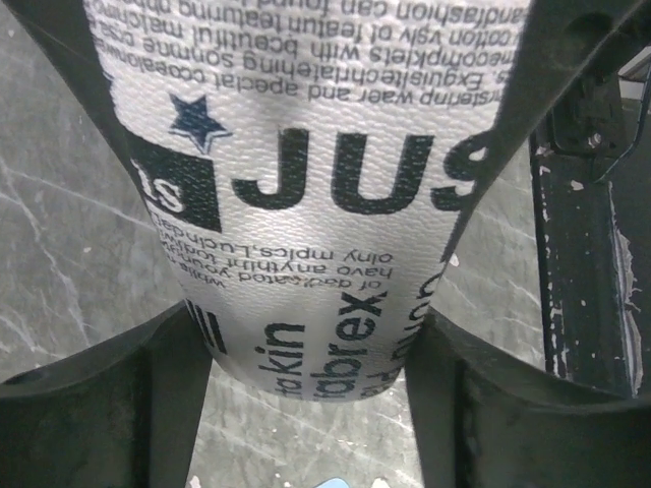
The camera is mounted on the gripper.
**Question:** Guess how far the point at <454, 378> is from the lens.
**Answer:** Approx. 3 in

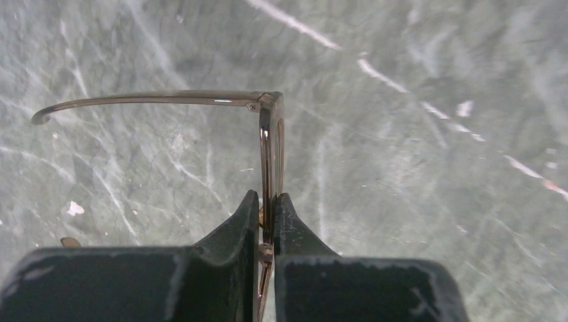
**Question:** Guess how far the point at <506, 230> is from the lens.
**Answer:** Approx. 7 in

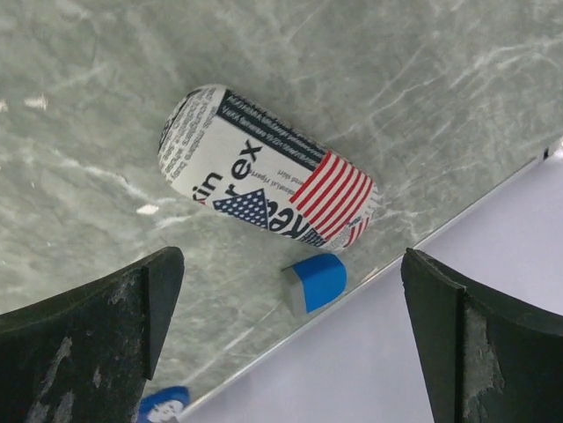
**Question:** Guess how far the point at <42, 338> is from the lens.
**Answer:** Approx. 3 in

